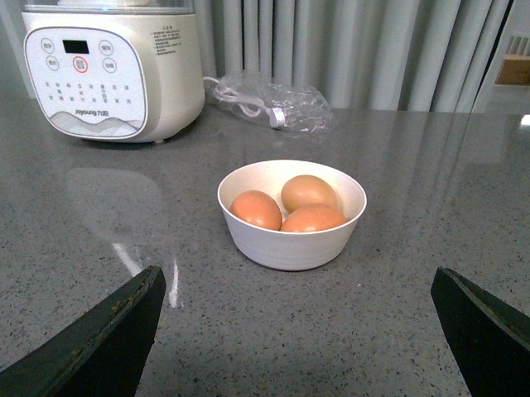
(1) Tell me the width of the white bowl in the real world.
Options: 2 inches | 6 inches | 3 inches | 4 inches
Solution: 4 inches
(2) What's the depth to the white bowl?
Options: 27 inches | 16 inches | 46 inches | 9 inches
Solution: 9 inches
